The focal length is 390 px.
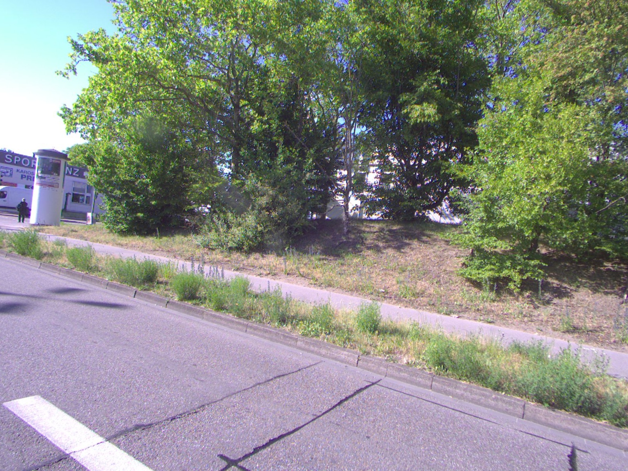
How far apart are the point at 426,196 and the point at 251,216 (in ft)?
22.0

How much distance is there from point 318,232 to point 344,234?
3.85ft

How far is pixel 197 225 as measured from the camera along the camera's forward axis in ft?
58.6

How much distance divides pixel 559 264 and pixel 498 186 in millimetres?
3246

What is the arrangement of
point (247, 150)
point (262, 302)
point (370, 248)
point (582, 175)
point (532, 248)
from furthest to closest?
point (247, 150), point (370, 248), point (532, 248), point (582, 175), point (262, 302)

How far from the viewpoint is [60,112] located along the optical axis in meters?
24.2

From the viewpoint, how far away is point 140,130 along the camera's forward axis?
61.8ft

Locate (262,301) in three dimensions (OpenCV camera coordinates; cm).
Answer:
(-102, 126, 767)

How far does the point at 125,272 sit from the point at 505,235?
961cm

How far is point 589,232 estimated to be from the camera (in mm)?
8836

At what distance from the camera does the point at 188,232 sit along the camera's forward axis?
17.1 metres

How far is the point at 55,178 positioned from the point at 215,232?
12.7m

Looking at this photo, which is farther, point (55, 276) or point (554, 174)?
point (55, 276)

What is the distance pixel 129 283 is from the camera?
8.24 metres

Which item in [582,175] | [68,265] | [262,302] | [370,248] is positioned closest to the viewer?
[262,302]

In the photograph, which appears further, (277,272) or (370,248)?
(370,248)

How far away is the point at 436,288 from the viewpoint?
10153mm

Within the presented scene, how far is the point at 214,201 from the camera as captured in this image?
15516 mm

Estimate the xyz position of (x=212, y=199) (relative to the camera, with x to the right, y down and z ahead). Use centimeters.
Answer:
(-407, -136, 1564)

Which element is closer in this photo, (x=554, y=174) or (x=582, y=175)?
(x=554, y=174)

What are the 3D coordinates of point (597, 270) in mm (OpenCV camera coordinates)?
(7431, 885, 10003)

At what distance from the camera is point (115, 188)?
18.4 meters

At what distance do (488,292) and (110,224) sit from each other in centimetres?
1606
